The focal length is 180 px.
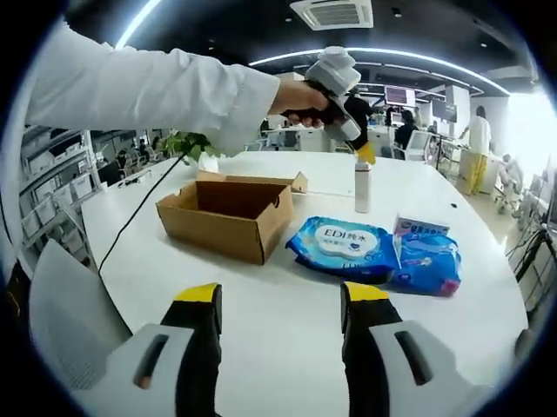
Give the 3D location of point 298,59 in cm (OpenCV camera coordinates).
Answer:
(49.0, -394.0, 376.1)

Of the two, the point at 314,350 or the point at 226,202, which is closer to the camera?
the point at 314,350

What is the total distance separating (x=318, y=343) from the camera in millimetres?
172

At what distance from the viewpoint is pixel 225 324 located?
20.4cm

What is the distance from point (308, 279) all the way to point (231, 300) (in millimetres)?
123

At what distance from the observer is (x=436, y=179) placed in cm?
59.6

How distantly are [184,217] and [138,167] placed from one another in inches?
238.86

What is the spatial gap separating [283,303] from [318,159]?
827mm

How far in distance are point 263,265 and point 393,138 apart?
3.118m

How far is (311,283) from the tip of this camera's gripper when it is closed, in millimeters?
154

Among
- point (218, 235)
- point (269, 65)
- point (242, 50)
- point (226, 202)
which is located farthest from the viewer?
point (269, 65)

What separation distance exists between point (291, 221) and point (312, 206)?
0.297ft

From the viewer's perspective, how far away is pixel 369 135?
8.328ft

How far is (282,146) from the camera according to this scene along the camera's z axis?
15.190ft

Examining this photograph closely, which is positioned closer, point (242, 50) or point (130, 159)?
point (242, 50)

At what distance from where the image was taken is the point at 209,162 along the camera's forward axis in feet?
2.701

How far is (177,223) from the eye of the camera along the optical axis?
0.363 m

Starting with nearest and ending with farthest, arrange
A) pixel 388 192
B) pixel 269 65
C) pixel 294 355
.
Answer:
1. pixel 294 355
2. pixel 388 192
3. pixel 269 65

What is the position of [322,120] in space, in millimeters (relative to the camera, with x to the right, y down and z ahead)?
(65, -131, 253)

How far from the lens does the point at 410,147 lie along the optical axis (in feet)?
6.422

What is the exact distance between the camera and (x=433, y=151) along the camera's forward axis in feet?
8.865

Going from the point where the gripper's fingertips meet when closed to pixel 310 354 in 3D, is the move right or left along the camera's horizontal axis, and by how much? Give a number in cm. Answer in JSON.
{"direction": "right", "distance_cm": 2.4}

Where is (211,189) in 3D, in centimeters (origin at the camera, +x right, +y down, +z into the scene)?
(-19.0, -4.4, 48.3)

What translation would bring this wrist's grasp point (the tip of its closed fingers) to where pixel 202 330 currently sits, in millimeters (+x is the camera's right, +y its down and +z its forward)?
(-45, -1, -66)

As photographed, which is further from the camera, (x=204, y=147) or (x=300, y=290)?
(x=204, y=147)

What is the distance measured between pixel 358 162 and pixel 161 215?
17.45 inches

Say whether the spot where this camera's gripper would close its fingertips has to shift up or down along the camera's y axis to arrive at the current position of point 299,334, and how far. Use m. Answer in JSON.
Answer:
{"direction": "down", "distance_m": 0.106}
